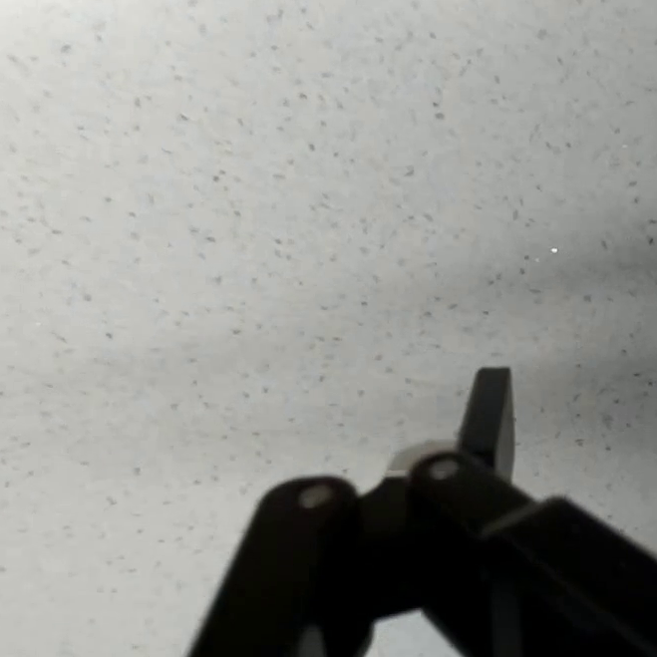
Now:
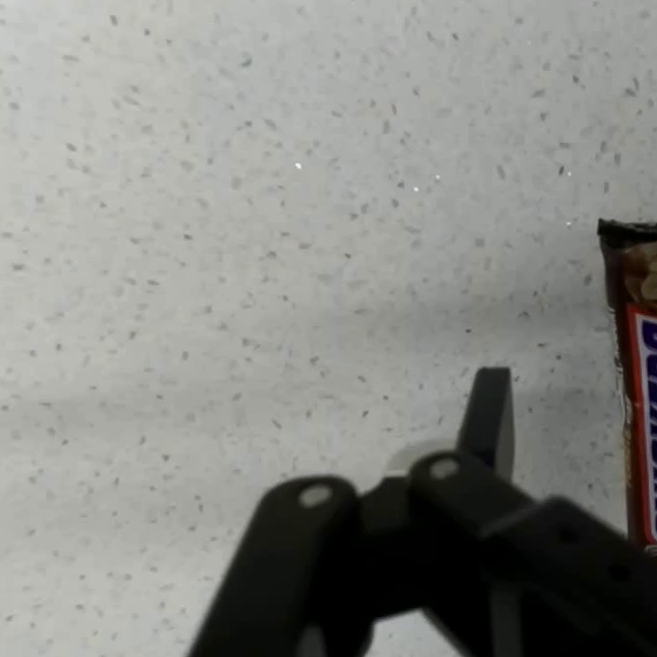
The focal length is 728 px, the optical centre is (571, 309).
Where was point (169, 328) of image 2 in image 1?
[349, 371]
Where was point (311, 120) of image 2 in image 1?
[458, 211]
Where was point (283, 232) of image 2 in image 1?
[436, 296]
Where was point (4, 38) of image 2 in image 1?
[230, 162]
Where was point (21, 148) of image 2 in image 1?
[240, 242]
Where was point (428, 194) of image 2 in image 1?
[547, 263]
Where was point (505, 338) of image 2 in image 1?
[608, 370]
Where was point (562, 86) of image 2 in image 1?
[651, 177]
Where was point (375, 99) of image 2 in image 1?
[506, 193]
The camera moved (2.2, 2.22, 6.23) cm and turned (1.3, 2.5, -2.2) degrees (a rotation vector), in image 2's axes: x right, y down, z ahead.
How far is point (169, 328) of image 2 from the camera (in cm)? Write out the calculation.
In image 1: (349, 371)
Lens distortion: small
Without the rotation = (349, 371) rotated by (-1.3, -2.5, 2.2) degrees = (311, 379)
Parallax in x = 311 - 169 = 142 px
Pixels from centre = 311 - 571 = -260 px
Depth = (focal length * move right - pixels from centre * move ahead) / parallax = (728 * 2.2 - (-260) * 6.23) / 142 = (1601.6 - (-1619.8)) / 142 = 3221.4 / 142 = 22.7 cm
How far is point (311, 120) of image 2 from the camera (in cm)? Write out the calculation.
In image 1: (458, 211)
Lens distortion: small
Without the rotation = (458, 211) rotated by (-1.3, -2.5, 2.2) degrees = (429, 222)
Parallax in x = 429 - 311 = 118 px
Pixels from centre = 429 - 571 = -142 px
Depth = (focal length * move right - pixels from centre * move ahead) / parallax = (728 * 2.2 - (-142) * 6.23) / 118 = (1601.6 - (-884.66)) / 118 = 2486.26 / 118 = 21.1 cm
